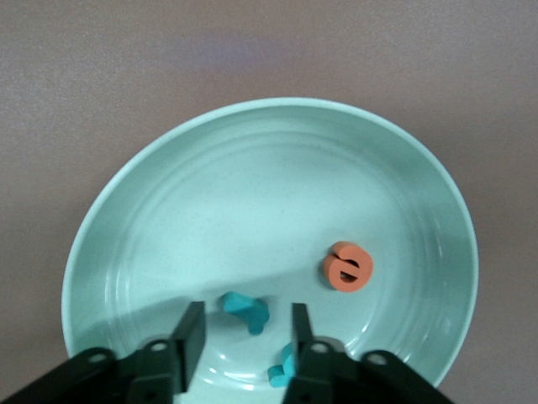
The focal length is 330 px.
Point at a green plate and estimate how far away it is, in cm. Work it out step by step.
Location: (252, 194)
Endpoints: (71, 251), (477, 251)
Apparent size = 477 - 71 = 406 px
Real size ≈ 18.7 cm
Distance from the camera = focal length · real size / apparent size = 330 · 18.7 / 406 = 15.2 cm
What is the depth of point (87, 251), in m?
0.14
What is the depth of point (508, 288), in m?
0.20
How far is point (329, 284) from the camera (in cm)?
17.9
